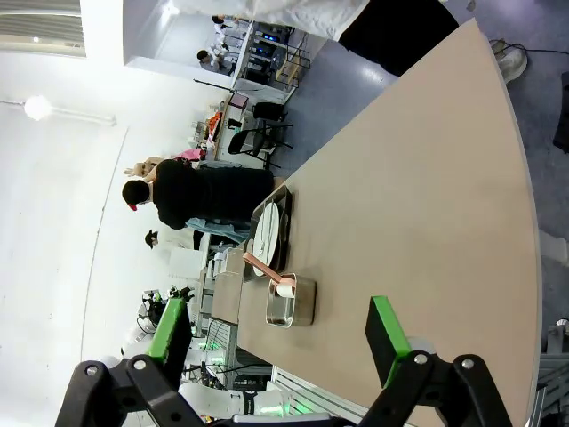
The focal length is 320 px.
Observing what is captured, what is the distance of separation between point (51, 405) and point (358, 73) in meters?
6.053

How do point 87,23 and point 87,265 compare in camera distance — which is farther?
point 87,265

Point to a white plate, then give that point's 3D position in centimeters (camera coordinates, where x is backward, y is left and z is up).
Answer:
[268, 223], at (-110.4, 6.0, -1.6)

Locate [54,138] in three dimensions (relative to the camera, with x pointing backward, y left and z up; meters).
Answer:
(-4.290, 3.845, 1.342)

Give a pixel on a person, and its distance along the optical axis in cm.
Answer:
(400, 31), 86.2 cm

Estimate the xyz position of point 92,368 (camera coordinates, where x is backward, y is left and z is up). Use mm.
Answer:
(-89, 67, -51)

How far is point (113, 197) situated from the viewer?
4.575 meters

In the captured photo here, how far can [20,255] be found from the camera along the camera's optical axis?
3764mm

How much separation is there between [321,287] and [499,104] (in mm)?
512

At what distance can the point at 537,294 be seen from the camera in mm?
256

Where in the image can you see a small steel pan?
[292,301]

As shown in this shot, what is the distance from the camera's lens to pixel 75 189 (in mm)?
4327

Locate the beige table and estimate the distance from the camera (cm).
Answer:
(400, 205), 50.6 cm

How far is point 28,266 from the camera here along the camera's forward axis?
3.808 metres

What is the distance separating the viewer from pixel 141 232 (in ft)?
15.292

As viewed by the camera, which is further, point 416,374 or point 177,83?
point 177,83

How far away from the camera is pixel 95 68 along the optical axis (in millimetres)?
3751

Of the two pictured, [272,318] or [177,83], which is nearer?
[272,318]

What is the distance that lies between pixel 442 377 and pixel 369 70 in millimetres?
2648

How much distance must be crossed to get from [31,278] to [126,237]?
1.752 meters

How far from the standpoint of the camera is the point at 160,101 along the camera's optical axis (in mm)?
4425
